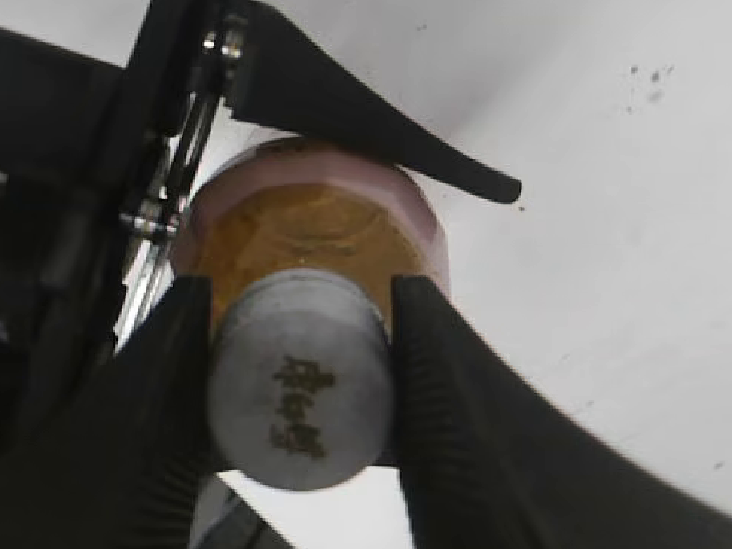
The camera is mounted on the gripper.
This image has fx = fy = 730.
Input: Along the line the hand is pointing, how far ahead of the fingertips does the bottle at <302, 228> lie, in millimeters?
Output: 33 millimeters
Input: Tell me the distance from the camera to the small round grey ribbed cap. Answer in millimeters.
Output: 108 millimeters
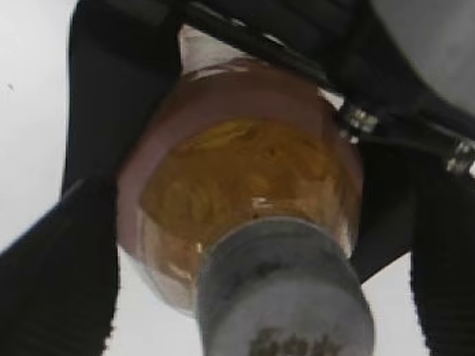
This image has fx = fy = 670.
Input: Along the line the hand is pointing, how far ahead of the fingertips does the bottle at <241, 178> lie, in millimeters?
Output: 14 millimeters
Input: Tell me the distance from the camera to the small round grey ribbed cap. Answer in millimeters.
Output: 105 millimeters
